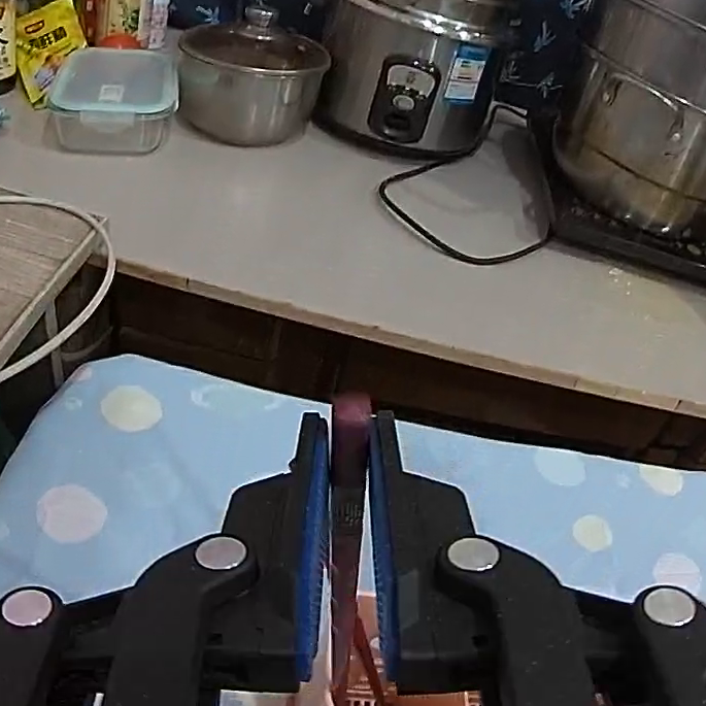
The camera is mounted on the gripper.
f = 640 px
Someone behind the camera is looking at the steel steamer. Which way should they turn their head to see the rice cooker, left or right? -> left
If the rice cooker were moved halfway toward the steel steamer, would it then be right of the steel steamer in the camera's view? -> no
